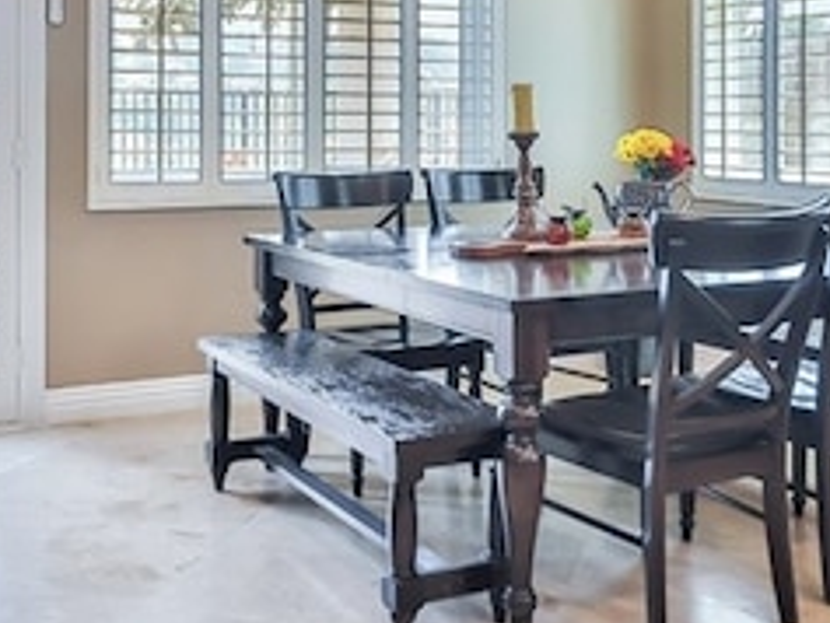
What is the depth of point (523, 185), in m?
3.48
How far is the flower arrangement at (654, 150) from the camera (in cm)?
356.2
